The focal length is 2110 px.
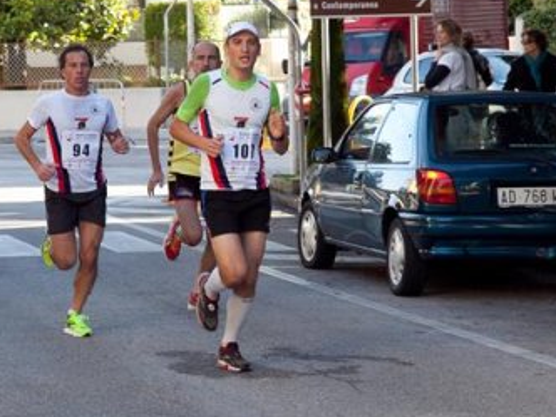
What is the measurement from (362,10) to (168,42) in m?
26.6

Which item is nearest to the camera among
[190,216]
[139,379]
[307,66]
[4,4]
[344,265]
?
[139,379]

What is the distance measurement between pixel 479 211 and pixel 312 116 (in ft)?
36.7

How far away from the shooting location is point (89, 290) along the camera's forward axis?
41.8 feet

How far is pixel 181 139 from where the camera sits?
36.5ft

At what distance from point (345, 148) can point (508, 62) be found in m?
14.6

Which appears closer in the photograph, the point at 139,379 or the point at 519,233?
the point at 139,379

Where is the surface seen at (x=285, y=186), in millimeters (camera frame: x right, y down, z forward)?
(91, -264, 25576)

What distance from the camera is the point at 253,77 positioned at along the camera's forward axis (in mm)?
11397

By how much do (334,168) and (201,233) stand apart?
2425 mm

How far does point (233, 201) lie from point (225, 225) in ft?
0.44

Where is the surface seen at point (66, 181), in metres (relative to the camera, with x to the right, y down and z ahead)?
(-1.27, -0.16, 12.67)

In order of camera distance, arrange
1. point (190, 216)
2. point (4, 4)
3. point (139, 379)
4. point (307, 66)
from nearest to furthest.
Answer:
point (139, 379) → point (190, 216) → point (307, 66) → point (4, 4)

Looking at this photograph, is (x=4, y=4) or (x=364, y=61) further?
(x=4, y=4)

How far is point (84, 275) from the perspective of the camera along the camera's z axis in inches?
500

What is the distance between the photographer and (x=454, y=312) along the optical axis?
13797mm

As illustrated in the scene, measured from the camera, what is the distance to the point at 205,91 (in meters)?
11.4

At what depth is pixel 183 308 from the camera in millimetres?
14033

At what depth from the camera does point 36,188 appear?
27215 mm

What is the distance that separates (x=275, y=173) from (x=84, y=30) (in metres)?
20.1

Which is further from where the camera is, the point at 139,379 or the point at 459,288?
the point at 459,288

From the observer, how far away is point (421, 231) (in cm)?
1428

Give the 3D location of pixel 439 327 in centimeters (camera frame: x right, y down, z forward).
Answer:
(99, 73, 1299)
